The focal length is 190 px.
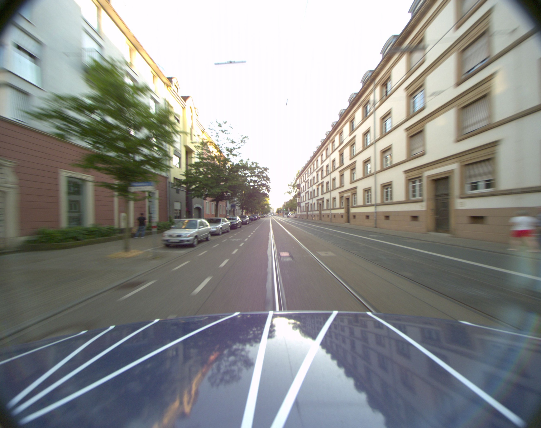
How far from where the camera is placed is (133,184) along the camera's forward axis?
7.53 meters

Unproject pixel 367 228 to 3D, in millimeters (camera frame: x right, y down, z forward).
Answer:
(9840, 1254, 19475)

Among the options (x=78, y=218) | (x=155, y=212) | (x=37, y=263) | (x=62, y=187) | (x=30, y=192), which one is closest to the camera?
(x=37, y=263)

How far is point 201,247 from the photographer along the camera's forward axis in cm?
1058

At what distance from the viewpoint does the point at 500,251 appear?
770cm

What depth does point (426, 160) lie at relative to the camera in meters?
12.9

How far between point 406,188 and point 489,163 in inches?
215

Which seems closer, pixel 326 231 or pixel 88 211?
pixel 88 211

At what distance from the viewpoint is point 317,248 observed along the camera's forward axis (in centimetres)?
900

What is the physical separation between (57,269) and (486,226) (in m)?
17.9

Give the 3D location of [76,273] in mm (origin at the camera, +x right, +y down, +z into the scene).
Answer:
(-5896, 1731, 5734)

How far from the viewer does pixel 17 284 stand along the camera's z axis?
4.92 m

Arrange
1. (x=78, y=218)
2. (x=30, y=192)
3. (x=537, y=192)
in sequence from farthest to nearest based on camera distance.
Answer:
1. (x=78, y=218)
2. (x=30, y=192)
3. (x=537, y=192)

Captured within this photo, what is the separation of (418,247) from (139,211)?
18.7m

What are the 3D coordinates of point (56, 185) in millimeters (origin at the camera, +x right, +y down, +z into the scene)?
(-10608, -1494, 9374)

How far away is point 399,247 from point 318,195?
109 ft

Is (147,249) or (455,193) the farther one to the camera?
(455,193)

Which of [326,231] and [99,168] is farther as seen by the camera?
[326,231]

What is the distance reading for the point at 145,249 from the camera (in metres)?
9.67

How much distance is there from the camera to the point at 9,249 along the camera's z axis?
7604 mm

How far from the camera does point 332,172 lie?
32.5 meters

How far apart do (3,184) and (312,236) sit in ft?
50.3

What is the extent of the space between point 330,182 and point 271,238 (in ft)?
79.1
